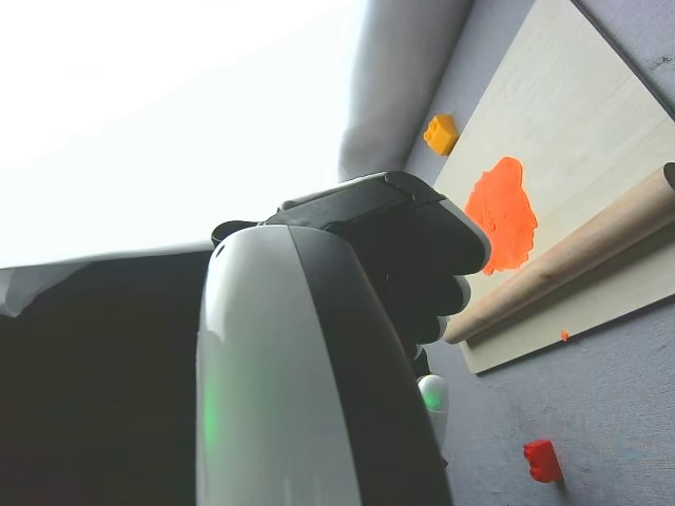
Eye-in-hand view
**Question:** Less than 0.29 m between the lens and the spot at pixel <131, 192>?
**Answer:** No.

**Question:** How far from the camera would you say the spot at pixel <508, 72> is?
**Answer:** Around 27.5 cm.

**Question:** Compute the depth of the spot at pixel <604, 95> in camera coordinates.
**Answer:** Estimated at 20.4 cm.

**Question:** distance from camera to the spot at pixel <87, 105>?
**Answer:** 34.5 cm from the camera.

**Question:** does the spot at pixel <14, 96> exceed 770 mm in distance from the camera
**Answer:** No.

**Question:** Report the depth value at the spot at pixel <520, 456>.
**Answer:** 34.5 cm from the camera.

